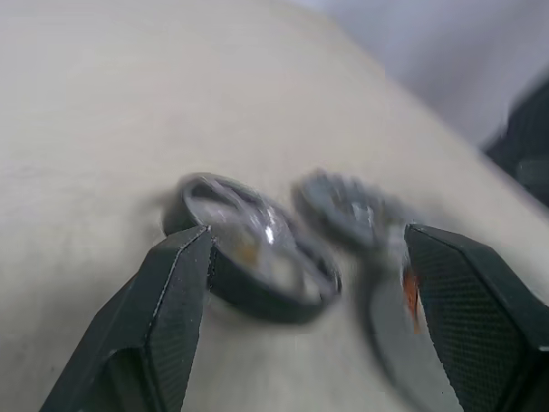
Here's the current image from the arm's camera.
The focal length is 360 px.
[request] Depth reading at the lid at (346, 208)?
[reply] Around 225 millimetres.
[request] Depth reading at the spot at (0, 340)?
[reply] Around 101 millimetres.
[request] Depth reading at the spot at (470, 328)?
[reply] Around 71 millimetres.
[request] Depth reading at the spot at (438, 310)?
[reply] Around 84 millimetres.
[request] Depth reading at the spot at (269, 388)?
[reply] Around 130 millimetres.
